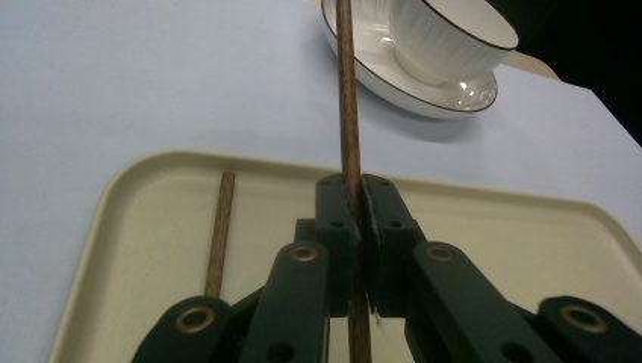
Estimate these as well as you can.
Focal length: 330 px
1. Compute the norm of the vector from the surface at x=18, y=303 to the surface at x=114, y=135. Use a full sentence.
From the surface at x=18, y=303 to the surface at x=114, y=135 it is 8.7 centimetres.
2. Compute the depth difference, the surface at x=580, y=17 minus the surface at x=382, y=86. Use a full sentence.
Relative to the surface at x=382, y=86, the surface at x=580, y=17 is further back by 81.4 centimetres.
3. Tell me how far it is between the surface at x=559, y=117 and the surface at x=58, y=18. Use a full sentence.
The straight-line distance between the surface at x=559, y=117 and the surface at x=58, y=18 is 49.2 centimetres.
